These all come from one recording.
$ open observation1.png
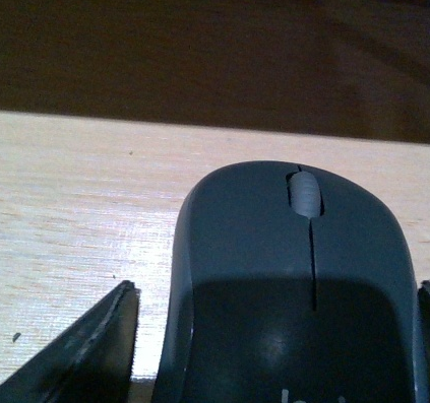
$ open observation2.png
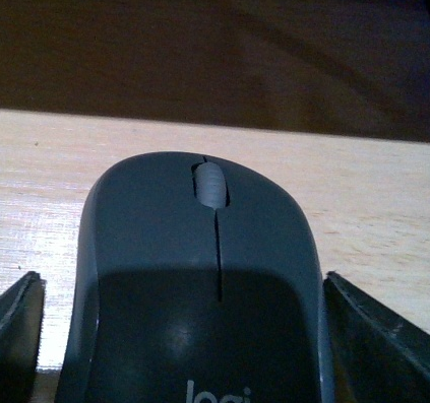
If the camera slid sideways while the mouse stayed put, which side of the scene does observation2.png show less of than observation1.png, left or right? left
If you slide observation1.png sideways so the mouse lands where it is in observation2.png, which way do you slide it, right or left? left
